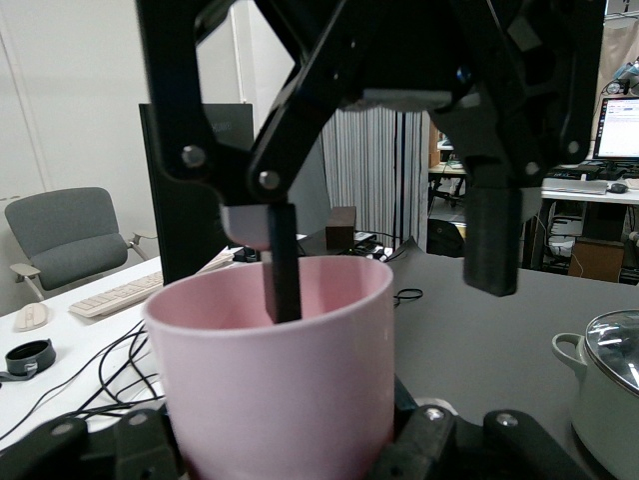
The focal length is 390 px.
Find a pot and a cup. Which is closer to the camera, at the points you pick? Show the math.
Pot: at (604, 362), depth ≈ 44.9 cm
Cup: at (290, 400), depth ≈ 8.6 cm
Comparison: 8.6 < 44.9
Closer to the camera: cup
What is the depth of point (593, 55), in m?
0.14
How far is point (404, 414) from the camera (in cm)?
12.4
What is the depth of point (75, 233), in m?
1.89
